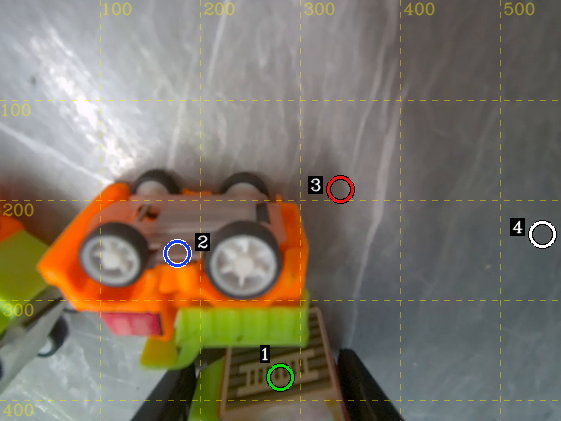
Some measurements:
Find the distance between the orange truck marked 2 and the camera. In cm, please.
Maybe 5.2 cm.
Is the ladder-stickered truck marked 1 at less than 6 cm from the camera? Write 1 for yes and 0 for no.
0
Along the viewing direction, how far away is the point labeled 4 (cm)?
Around 8.8 cm.
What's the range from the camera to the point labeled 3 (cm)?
That's 7.7 cm.
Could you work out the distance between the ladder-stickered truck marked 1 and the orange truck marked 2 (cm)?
4.4 cm
